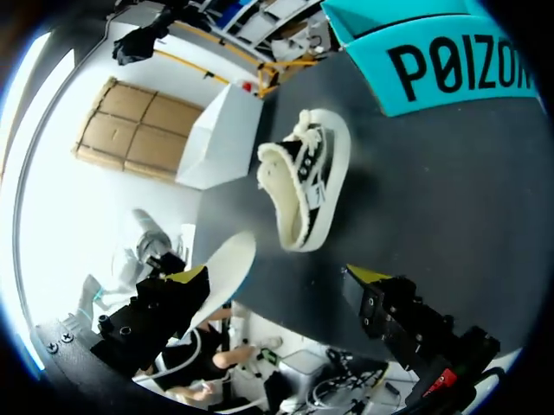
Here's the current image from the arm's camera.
Estimate depth: the white box at (x=221, y=138). -> Roughly 18.5 inches.
distance from camera to the spot at (x=137, y=136)? -> Roughly 44.0 inches.
Depth of the spot at (x=135, y=230) from the viewer? -> Roughly 13.3 inches.
Nearer to camera: the spot at (x=300, y=319), or the spot at (x=134, y=125)? -> The spot at (x=300, y=319).
Along the viewing direction, how far away is the spot at (x=271, y=70)? -> Roughly 71.6 inches.
I want to know how far the spot at (x=215, y=203) is from the camera. -> Roughly 25.7 inches.
Find the depth of the spot at (x=186, y=102). -> Roughly 55.4 inches.
Taking depth into account, what's the distance between the spot at (x=137, y=136) and the white box at (x=221, y=138)? -> Roughly 49.6 inches.
